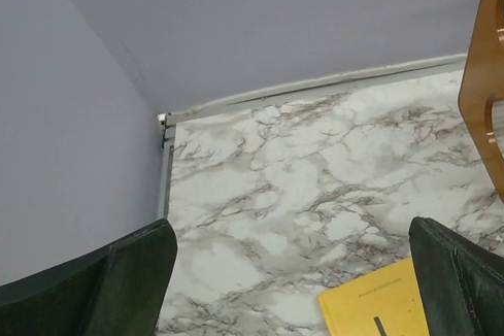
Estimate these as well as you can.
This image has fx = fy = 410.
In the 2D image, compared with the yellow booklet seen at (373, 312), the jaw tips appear higher.
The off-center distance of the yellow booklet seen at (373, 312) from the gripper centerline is 3.2 in to the right.
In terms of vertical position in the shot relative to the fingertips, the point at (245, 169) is further up.
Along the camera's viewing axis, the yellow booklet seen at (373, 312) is 19.1 in out.
